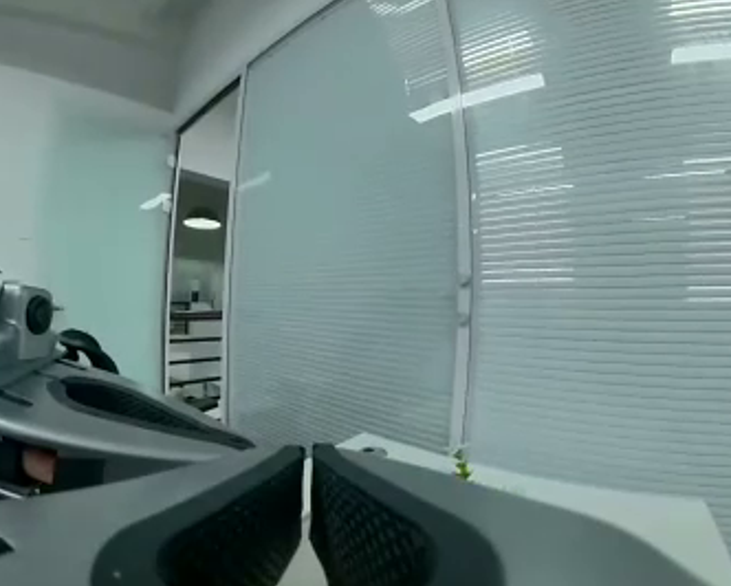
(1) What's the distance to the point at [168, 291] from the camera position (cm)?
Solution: about 206.0 centimeters
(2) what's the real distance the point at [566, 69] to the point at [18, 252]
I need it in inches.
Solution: about 101.9 inches
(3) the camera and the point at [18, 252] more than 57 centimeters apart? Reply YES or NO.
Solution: YES
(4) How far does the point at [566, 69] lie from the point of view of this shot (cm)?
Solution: about 69.0 centimeters
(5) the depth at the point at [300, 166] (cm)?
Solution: about 122.2 centimeters
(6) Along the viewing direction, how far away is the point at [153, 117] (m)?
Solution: about 1.911 meters
